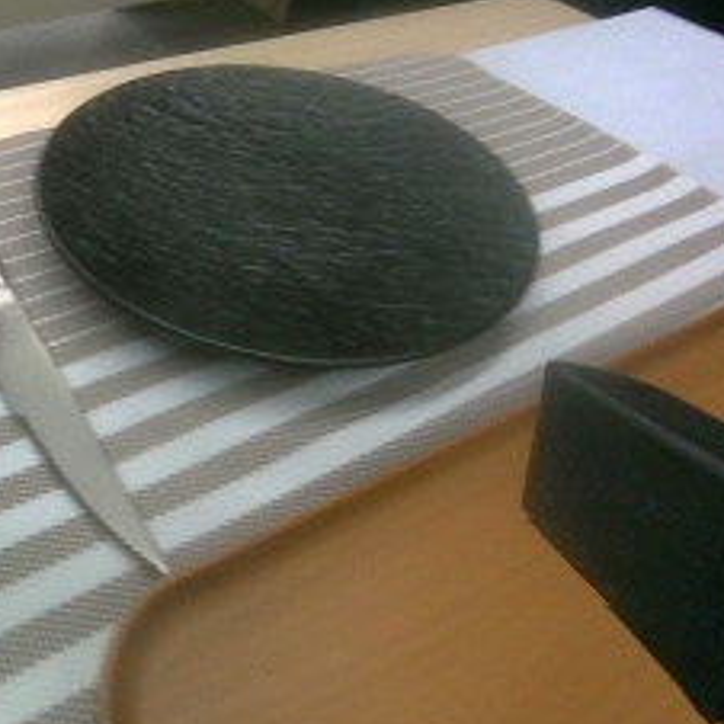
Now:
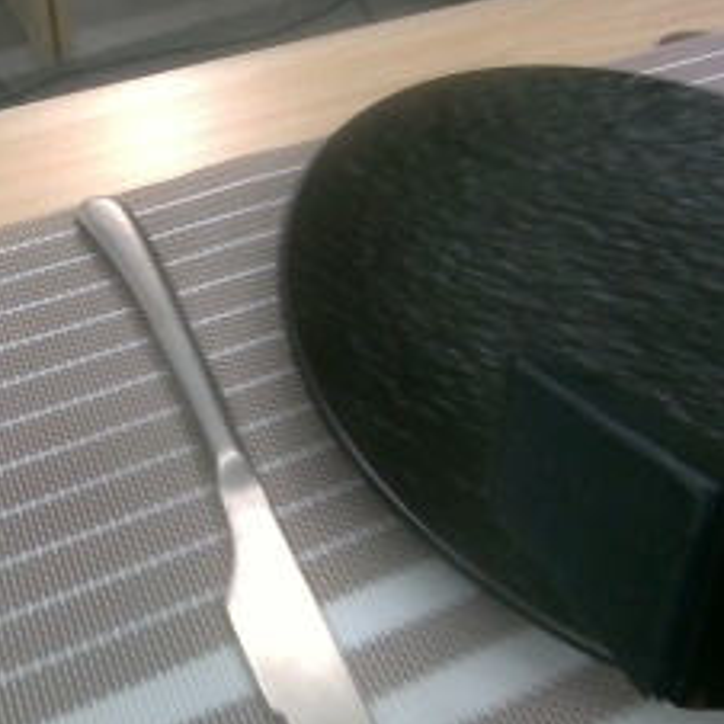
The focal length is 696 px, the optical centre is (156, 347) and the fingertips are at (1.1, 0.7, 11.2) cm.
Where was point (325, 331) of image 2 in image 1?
[64, 208]
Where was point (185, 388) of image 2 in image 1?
out of view
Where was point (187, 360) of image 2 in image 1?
out of view
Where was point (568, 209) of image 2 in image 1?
[245, 148]
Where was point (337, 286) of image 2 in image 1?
[77, 186]
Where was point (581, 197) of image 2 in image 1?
[255, 141]
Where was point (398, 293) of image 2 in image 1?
[123, 193]
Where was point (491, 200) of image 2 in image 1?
[193, 143]
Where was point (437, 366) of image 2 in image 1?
[143, 230]
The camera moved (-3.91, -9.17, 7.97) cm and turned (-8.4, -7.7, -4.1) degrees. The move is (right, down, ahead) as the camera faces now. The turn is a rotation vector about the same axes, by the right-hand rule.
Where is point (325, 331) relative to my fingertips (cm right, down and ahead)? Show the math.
Match in image 1: (64, 208)
Lens distortion: small
Corrected for the turn = (64, 208) rotated by (8.4, 7.7, 4.1) degrees = (171, 96)
Disparity in y = 96 - 331 = -235 px
Pixels from centre = 96 - 347 = -251 px
Depth = (focal length * move down - pixels from centre * move ahead) / disparity = (696 * (-9.17) - (-251) * 7.97) / (-235) = (-6382.32 - (-2000.47)) / (-235) = -4381.85 / (-235) = 18.6 cm
Right of the camera = (x - centre x) * depth / focal length = (325 - 156) * 18.6 / 696 = 4.5 cm
Down from the camera = (y - centre y) * depth / focal length = (331 - 347) * 18.6 / 696 = -0.4 cm
Offset = (right, down, depth) - fingertips = (4.5, -0.4, 18.6) - (1.1, 0.7, 11.2) = (3.4, -1.1, 7.4) cm
Between the fingers? no
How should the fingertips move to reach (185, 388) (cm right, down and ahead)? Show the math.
Match in image 1: out of view, so can't triangulate
Estimated depth ~ 19.9 cm
Right of the camera = (x - centre x) * depth / focal length = (185 - 156) * 19.9 / 696 = 0.8 cm
Down from the camera = (y - centre y) * depth / focal length = (388 - 347) * 19.9 / 696 = 1.2 cm
Offset = (right, down, depth) - fingertips = (0.8, 1.2, 19.9) - (1.1, 0.7, 11.2) = (-0.3, 0.5, 8.7) cm
Between the fingers? no
